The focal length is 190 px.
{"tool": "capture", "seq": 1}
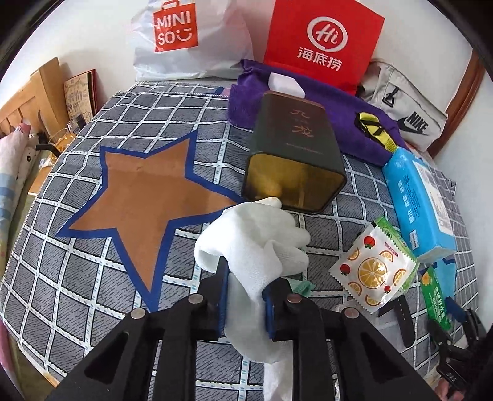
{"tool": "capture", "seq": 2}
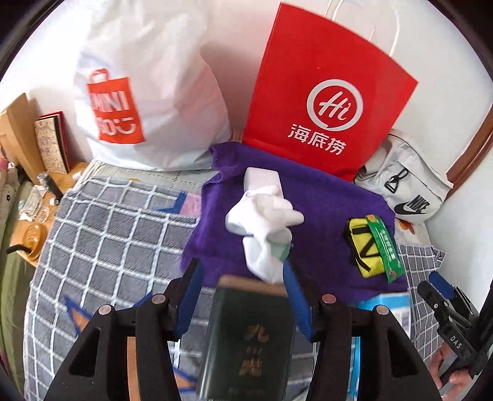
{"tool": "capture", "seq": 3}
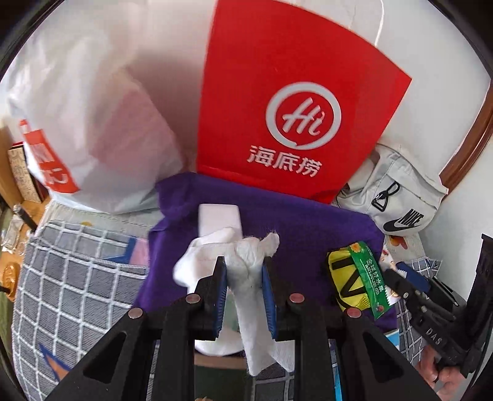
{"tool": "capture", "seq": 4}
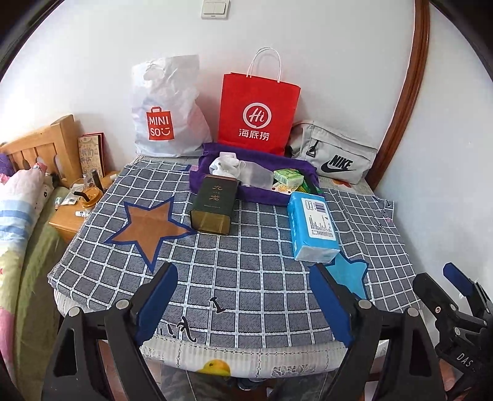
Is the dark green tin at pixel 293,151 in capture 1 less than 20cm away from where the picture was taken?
yes

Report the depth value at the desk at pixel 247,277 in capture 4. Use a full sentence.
From the lens, the desk at pixel 247,277 in capture 4 is about 32.9cm away.

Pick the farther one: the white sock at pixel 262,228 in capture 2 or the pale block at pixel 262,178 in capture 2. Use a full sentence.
As for the white sock at pixel 262,228 in capture 2 and the pale block at pixel 262,178 in capture 2, the farther away is the pale block.

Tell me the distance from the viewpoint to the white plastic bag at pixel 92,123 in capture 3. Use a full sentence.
The white plastic bag at pixel 92,123 in capture 3 is at a depth of 9.8cm.

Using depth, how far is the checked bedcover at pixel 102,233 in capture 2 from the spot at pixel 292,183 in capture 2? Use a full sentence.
The real-world distance between the checked bedcover at pixel 102,233 in capture 2 and the spot at pixel 292,183 in capture 2 is approximately 30.6cm.

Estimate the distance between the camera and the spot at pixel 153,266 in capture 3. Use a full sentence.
The depth of the spot at pixel 153,266 in capture 3 is 17.7cm.

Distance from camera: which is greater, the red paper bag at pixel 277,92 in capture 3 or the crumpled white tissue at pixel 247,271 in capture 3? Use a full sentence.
Checking the red paper bag at pixel 277,92 in capture 3 against the crumpled white tissue at pixel 247,271 in capture 3, the farther from the camera turns out to be the red paper bag.

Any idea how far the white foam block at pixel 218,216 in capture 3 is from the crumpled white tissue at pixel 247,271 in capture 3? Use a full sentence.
The Euclidean distance from the white foam block at pixel 218,216 in capture 3 to the crumpled white tissue at pixel 247,271 in capture 3 measures 12.7cm.

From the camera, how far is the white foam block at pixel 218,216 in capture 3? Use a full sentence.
The range from the camera to the white foam block at pixel 218,216 in capture 3 is 22.8cm.

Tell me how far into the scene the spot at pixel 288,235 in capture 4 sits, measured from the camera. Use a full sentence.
The camera is separated from the spot at pixel 288,235 in capture 4 by 41.6cm.

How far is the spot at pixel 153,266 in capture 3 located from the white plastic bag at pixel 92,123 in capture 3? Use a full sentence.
A string stretched from the spot at pixel 153,266 in capture 3 to the white plastic bag at pixel 92,123 in capture 3 would measure 14.9cm.

